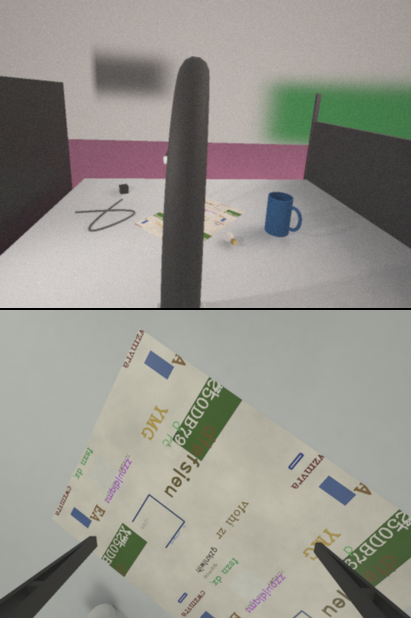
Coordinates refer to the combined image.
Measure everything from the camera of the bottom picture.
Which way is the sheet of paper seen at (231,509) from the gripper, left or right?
right
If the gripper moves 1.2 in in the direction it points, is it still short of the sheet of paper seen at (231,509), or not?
yes
